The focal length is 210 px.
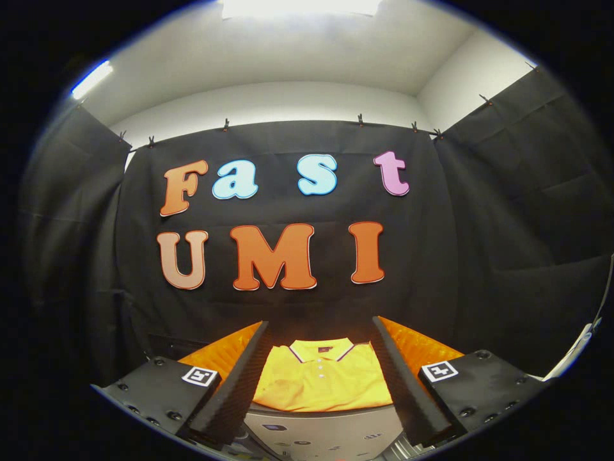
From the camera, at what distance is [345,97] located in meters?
1.499

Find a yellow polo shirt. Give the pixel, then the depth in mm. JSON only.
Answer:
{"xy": [321, 381], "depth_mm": 341}

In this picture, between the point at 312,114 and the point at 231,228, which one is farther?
the point at 312,114

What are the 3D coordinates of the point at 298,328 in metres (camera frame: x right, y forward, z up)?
(-0.047, 0.864, -0.522)

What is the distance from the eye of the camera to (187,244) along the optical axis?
0.916m

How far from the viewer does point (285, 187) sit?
997 millimetres

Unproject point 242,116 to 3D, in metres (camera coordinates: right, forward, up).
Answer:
(-0.564, 1.428, 1.108)

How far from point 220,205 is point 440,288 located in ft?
4.165

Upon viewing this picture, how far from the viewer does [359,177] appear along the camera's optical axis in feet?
3.337

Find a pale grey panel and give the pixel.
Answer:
[321, 432]

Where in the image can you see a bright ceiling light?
(299, 6)

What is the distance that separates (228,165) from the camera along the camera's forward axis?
102.7 cm

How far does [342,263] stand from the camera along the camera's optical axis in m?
0.926

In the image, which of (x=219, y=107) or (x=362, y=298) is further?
(x=219, y=107)

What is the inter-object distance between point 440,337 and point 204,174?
174.9 cm

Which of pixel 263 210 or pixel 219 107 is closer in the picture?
pixel 263 210

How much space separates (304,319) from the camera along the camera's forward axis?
2.861 ft

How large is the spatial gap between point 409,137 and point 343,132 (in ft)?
1.512

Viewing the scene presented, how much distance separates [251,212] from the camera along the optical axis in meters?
0.958

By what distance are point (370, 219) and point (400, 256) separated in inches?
10.19
